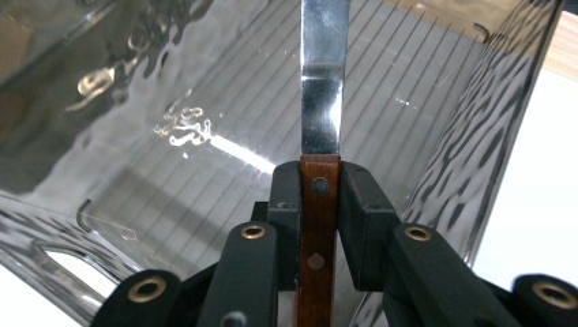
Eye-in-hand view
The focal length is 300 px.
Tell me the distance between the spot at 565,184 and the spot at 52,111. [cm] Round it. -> 28
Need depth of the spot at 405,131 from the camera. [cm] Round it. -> 18
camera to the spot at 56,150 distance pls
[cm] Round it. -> 16
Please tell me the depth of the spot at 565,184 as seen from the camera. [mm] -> 167
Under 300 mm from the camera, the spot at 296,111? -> Yes
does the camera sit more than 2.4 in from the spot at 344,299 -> Yes
